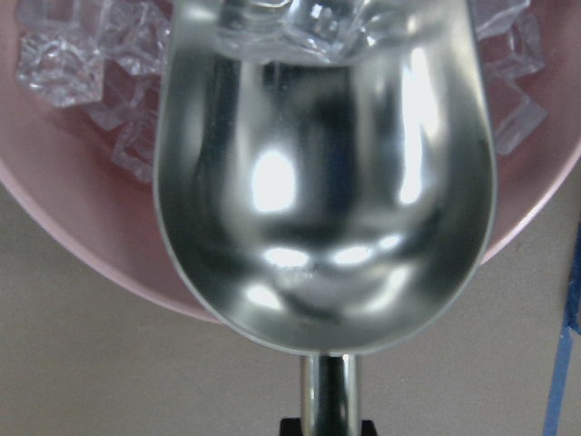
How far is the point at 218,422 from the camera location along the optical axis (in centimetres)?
24.0

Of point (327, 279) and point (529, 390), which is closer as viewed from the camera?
point (327, 279)

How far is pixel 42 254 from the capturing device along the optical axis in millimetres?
211

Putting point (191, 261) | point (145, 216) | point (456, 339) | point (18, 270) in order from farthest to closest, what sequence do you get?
point (456, 339), point (18, 270), point (145, 216), point (191, 261)

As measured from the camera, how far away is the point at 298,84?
0.426ft

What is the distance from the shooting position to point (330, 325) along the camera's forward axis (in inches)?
4.46

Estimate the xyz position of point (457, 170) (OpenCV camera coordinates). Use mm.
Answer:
(51, -14, 130)

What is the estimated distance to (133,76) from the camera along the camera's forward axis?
0.497 ft

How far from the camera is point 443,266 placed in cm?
12.3

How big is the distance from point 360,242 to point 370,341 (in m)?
0.028

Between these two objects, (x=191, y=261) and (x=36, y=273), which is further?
(x=36, y=273)

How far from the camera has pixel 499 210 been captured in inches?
5.55

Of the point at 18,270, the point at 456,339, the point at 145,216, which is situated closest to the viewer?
the point at 145,216

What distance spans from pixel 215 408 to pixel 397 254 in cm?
16.9

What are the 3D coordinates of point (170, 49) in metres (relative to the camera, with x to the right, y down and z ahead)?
(-0.040, -0.054, 0.137)

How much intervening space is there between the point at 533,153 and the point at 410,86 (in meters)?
0.048

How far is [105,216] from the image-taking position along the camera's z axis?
137 millimetres

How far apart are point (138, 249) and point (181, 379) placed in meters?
0.127

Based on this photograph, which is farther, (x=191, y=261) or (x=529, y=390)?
(x=529, y=390)

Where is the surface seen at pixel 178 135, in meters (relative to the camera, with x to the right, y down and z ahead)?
(-0.034, -0.024, 0.126)

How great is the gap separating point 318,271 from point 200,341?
136 mm

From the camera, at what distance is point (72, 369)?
22.4 cm
